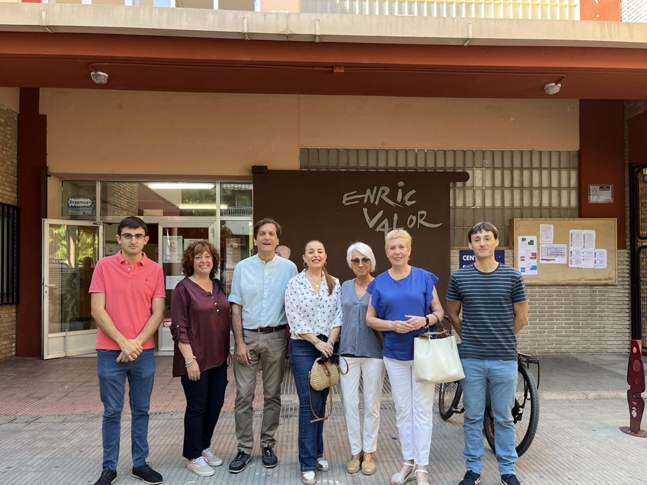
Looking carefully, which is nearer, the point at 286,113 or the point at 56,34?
the point at 56,34

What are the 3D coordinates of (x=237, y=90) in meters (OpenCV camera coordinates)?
(-1.23, -2.17, 7.38)

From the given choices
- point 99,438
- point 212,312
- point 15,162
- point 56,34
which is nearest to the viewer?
point 212,312

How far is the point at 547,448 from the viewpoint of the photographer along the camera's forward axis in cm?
452

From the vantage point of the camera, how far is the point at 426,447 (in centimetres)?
380

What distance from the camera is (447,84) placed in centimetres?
706

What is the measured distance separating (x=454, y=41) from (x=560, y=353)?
5457mm

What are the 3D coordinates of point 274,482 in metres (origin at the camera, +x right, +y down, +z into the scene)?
(-0.37, 1.80, 3.88)

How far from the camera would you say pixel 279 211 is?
8.40 m

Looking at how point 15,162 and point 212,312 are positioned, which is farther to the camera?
point 15,162

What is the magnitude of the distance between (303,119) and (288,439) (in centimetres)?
547

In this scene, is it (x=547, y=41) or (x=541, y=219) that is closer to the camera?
(x=547, y=41)

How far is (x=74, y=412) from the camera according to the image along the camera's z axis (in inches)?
223

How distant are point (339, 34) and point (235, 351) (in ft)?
12.7

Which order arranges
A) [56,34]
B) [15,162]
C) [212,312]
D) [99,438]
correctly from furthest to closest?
[15,162] > [56,34] > [99,438] > [212,312]

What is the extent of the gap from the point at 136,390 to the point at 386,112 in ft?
20.8

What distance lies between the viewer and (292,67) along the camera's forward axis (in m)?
6.48

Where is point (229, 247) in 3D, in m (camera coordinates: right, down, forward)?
(-1.63, 0.09, 8.92)

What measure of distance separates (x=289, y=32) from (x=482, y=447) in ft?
15.7

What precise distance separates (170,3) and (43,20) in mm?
2036

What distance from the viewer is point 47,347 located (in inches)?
325

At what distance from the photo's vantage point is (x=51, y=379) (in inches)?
280

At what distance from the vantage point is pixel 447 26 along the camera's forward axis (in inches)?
238
